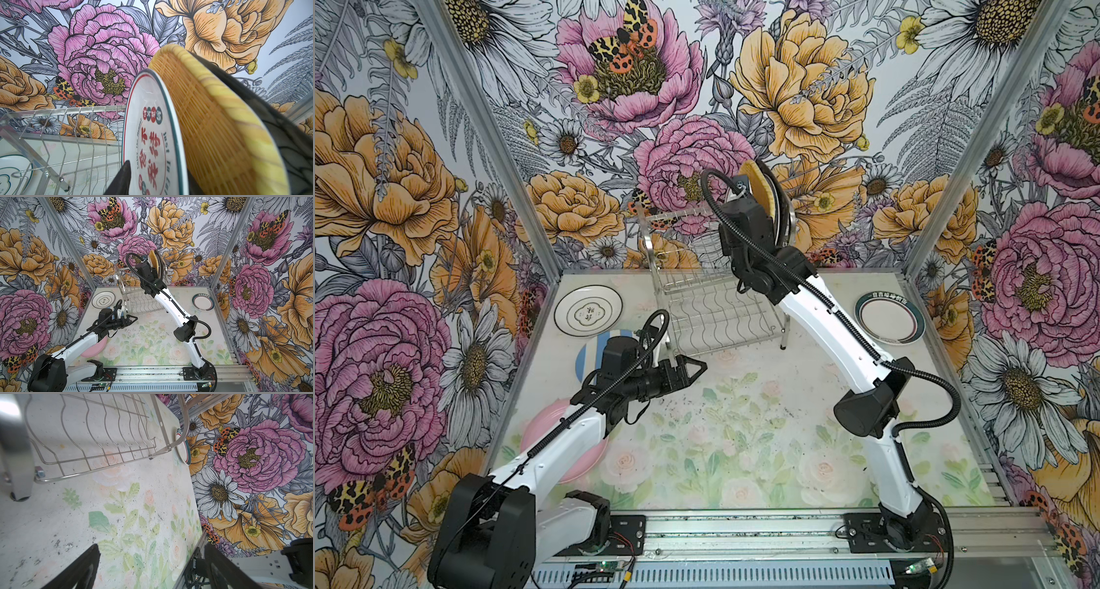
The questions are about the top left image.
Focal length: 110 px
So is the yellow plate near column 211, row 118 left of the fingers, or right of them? right
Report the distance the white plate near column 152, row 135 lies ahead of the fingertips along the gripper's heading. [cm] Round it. 3 cm
